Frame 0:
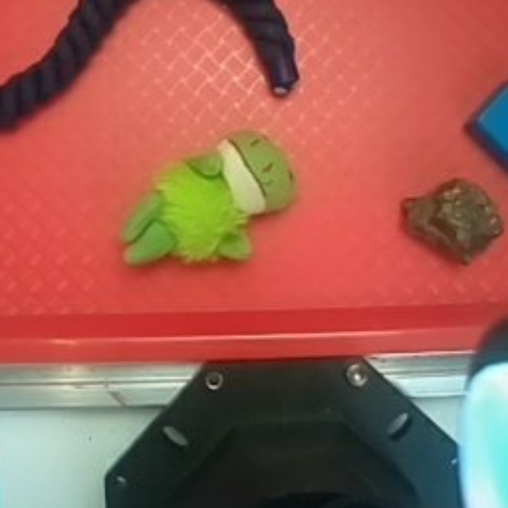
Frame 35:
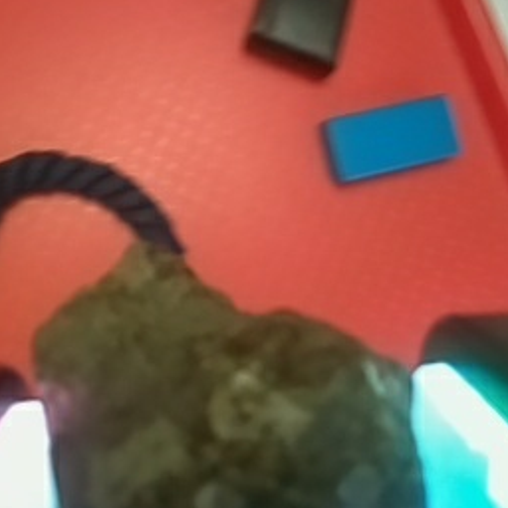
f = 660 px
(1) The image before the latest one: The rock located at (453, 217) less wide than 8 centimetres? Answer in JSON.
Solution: {"answer": true}
